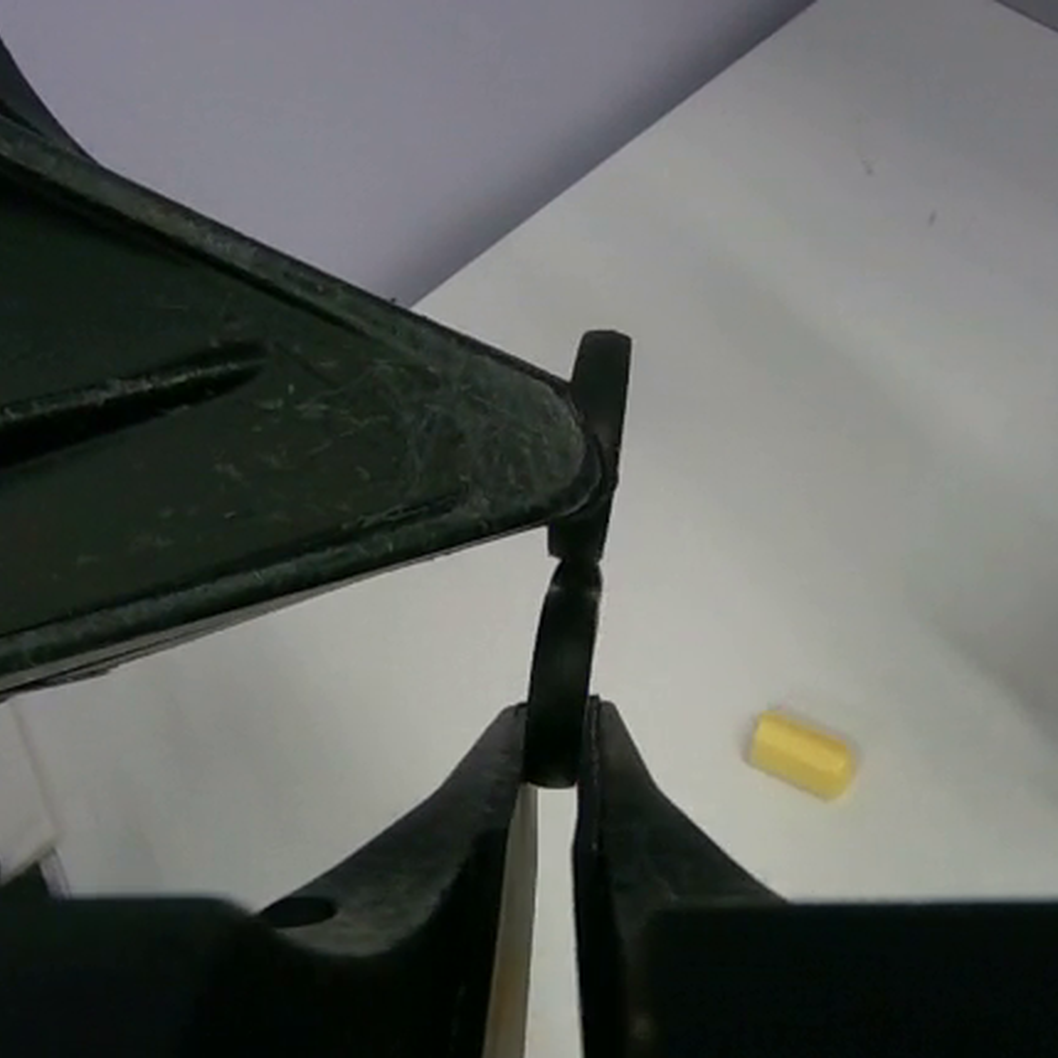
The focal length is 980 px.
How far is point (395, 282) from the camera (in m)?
0.609
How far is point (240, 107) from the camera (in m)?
0.484
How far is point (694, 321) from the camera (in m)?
0.515
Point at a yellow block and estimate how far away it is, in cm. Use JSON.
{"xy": [795, 750], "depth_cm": 39.0}
